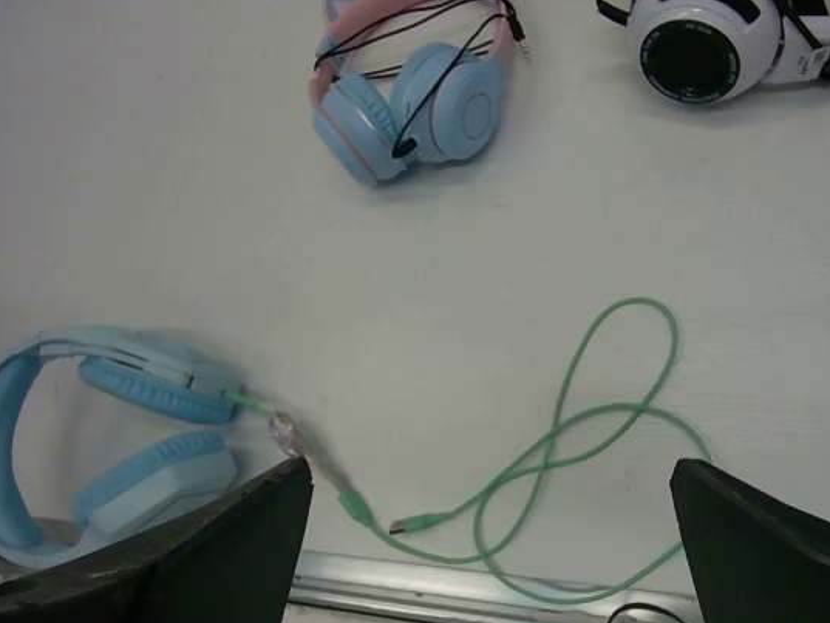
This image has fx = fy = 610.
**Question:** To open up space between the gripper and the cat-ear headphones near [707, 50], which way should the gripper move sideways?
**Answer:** left

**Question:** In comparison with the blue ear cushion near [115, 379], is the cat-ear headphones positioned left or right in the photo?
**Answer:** right

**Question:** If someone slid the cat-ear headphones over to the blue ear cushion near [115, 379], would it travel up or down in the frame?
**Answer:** down

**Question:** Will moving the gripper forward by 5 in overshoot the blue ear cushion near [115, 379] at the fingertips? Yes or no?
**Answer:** No

